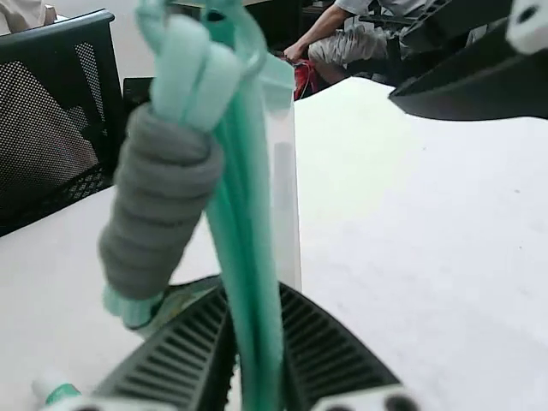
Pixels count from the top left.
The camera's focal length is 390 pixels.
[request] The spot at (295, 369) — depth?
[reply] 9.2 centimetres
[request] How far is it from the spot at (295, 369) over to the spot at (220, 304)?
[reply] 2.9 centimetres
[request] Report the depth value at the spot at (284, 293).
[reply] 12.1 centimetres
